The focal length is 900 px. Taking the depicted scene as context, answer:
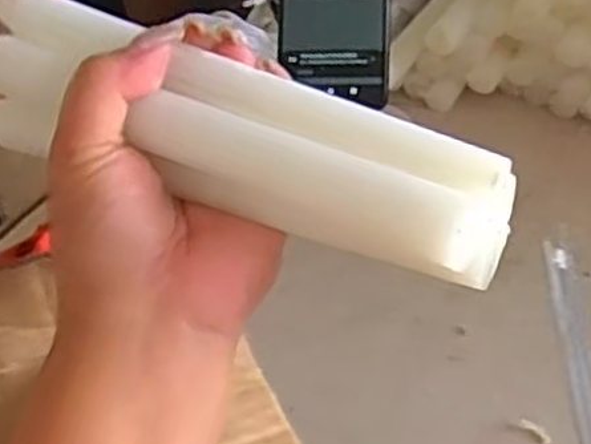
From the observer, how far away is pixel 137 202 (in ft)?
0.95

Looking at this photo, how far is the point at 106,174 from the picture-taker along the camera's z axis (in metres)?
0.29

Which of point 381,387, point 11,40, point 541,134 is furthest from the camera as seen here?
point 541,134

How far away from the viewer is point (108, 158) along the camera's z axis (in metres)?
0.29

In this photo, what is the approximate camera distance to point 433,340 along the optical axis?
19.99 inches

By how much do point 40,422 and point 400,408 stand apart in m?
0.24

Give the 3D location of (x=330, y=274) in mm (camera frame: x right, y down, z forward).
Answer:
(21, 31, 548)

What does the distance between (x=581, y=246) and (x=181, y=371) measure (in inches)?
13.94

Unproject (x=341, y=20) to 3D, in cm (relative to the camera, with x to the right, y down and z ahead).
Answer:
(3.1, -13.5, 59.5)

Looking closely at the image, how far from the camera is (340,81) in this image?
592mm

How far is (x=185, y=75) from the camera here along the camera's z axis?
1.007 ft

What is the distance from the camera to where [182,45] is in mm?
306

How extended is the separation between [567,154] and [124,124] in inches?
16.45

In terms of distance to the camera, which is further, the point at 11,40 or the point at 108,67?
the point at 11,40

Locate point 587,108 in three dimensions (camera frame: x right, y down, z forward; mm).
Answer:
(206, -80, 618)

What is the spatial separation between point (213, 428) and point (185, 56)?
0.12m

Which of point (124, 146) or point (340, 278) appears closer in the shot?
point (124, 146)

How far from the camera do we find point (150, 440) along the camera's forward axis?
27.8 centimetres

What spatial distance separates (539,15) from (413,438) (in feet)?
1.03

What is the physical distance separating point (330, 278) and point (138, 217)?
270 millimetres

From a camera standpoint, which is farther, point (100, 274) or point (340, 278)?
point (340, 278)

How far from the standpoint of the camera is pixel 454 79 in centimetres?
68.7

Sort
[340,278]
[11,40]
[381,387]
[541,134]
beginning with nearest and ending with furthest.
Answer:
[11,40]
[381,387]
[340,278]
[541,134]
